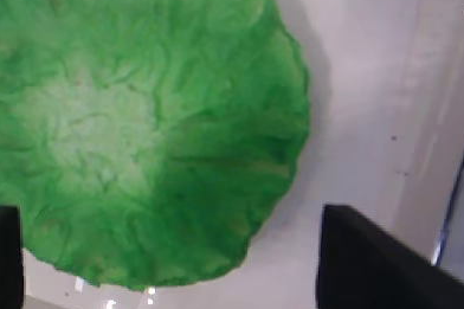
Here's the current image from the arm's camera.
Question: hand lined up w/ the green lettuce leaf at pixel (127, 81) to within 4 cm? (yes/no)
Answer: Yes.

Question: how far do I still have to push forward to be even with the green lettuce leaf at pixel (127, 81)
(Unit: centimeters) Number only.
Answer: 7.3

